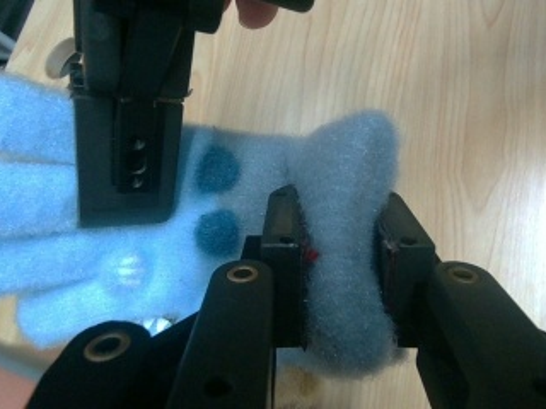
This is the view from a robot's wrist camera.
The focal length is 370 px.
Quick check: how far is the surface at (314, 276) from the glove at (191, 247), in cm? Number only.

4.1

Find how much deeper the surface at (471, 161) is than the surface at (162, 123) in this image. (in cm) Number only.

11.9

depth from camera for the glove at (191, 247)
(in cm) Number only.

10.6

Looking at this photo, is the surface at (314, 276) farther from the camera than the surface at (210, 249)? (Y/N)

N

